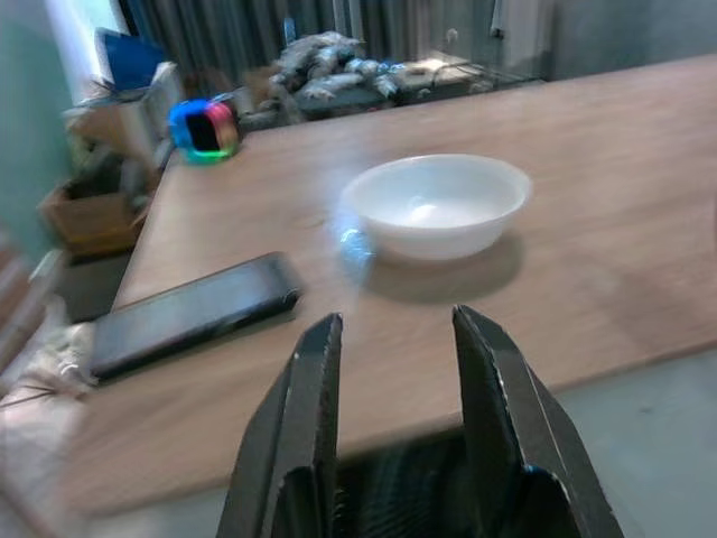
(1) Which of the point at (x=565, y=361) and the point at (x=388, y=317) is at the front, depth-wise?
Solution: Of the point at (x=388, y=317) and the point at (x=565, y=361), the one nearer the lens is the point at (x=565, y=361).
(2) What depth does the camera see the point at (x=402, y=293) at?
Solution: In camera coordinates, the point at (x=402, y=293) has a depth of 0.319 m.
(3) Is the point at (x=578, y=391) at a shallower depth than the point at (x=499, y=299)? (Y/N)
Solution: Y
